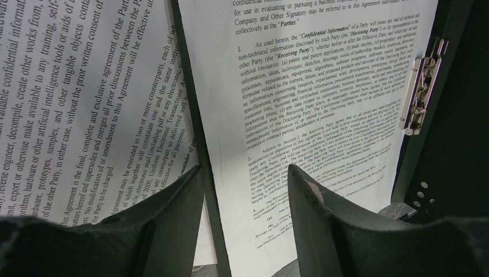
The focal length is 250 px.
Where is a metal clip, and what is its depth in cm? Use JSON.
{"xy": [427, 64], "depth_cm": 22.2}
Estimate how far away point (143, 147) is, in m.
0.130
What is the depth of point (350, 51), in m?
0.174
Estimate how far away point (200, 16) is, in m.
0.117
